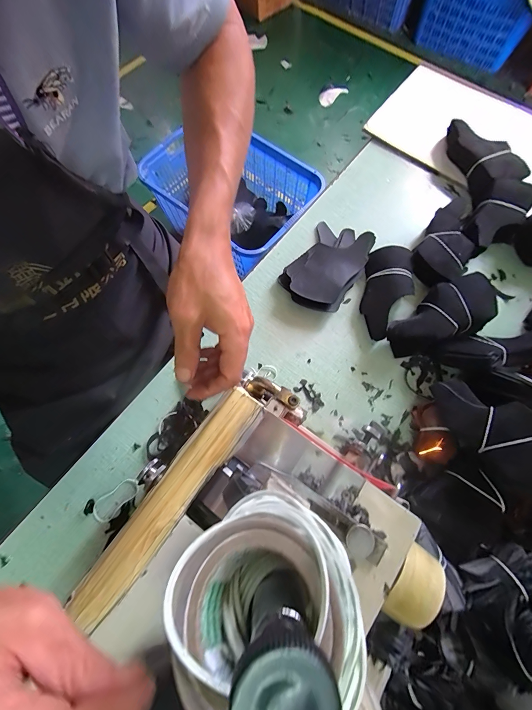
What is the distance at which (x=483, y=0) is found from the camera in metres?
1.306

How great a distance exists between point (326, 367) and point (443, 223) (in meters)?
0.300

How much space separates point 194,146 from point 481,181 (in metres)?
0.500

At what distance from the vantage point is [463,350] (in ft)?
1.317

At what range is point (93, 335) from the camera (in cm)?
38.1

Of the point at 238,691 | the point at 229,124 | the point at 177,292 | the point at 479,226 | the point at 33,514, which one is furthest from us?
the point at 479,226

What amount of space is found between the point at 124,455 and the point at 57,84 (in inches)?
15.18

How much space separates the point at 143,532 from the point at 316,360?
11.92 inches

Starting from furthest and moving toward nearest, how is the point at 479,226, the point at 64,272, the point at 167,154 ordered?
the point at 167,154
the point at 479,226
the point at 64,272

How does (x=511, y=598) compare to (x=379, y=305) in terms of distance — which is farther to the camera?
(x=379, y=305)

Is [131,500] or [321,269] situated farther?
[321,269]

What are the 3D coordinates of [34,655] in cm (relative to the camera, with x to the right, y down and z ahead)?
(-10.5, 13.6, 13.6)

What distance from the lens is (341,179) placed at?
1.783 feet

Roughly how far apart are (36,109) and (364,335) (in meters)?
0.424

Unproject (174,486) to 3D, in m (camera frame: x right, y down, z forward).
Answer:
(-0.083, 0.119, 0.274)

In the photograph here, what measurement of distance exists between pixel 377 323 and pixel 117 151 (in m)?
0.379

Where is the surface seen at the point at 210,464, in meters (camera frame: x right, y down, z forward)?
(-0.051, 0.102, 0.280)

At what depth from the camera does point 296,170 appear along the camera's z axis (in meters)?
1.122

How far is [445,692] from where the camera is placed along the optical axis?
0.947ft

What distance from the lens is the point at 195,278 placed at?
23.3 centimetres

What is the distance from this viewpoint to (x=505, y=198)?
1.620 feet

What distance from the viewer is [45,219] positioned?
0.234 metres
